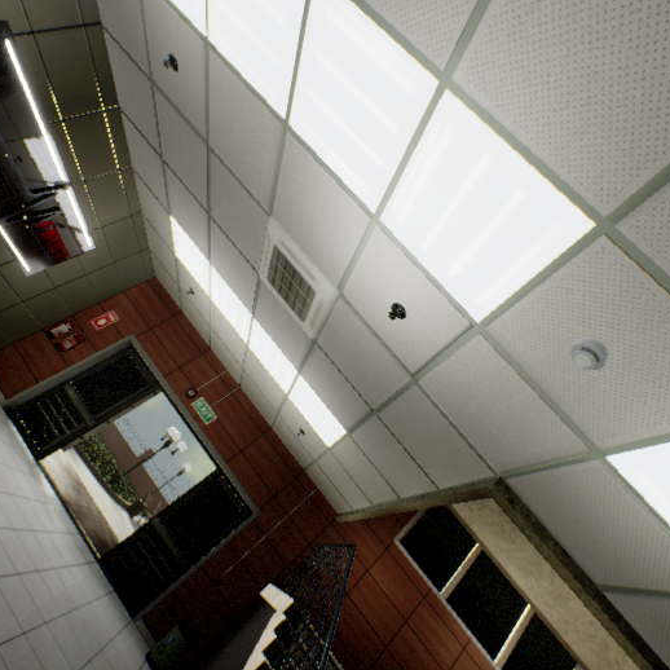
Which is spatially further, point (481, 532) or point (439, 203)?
point (481, 532)

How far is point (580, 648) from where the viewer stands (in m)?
7.26

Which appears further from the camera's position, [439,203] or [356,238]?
[356,238]

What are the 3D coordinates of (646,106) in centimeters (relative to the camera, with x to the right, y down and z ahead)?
(112, -82, 143)

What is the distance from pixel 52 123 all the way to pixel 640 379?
6.30 metres

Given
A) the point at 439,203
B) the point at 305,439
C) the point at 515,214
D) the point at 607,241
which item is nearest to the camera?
the point at 607,241

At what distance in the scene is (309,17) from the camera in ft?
7.62

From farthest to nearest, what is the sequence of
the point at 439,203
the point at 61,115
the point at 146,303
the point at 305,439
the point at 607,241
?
1. the point at 146,303
2. the point at 305,439
3. the point at 61,115
4. the point at 439,203
5. the point at 607,241

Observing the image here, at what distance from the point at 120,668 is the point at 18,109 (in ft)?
20.5

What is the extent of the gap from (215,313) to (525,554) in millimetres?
6530

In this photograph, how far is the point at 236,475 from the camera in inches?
296

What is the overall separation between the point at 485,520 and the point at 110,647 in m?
5.78

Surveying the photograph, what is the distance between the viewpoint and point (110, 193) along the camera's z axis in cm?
628

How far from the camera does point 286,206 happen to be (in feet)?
11.7

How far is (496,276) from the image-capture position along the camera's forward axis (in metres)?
2.31

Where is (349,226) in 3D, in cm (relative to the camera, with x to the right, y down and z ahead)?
(11, -81, 305)

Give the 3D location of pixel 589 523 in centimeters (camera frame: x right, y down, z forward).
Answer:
(172, 126, 281)

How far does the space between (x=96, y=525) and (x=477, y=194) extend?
8809mm

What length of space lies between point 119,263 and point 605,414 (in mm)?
7892

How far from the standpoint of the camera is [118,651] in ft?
16.4

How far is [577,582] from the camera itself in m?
3.11

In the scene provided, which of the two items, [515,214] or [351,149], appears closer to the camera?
[515,214]

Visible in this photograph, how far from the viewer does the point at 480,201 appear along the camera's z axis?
2129mm
